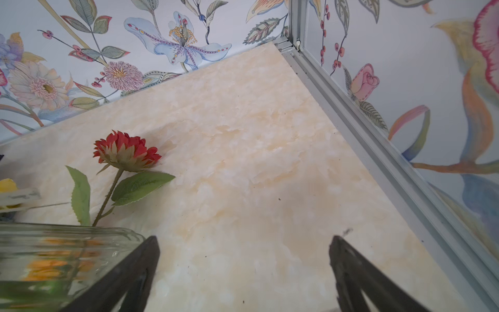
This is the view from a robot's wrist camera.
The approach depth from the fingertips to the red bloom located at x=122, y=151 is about 17.0 cm.
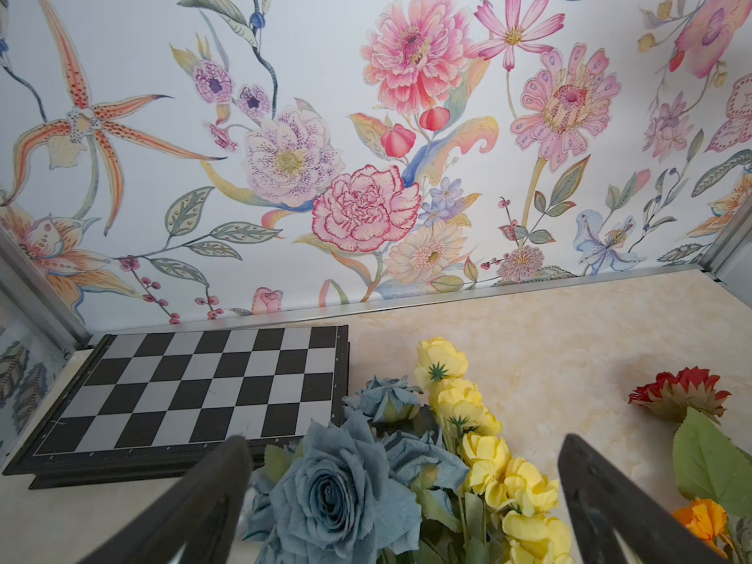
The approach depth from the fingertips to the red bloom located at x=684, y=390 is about 21.1 cm.
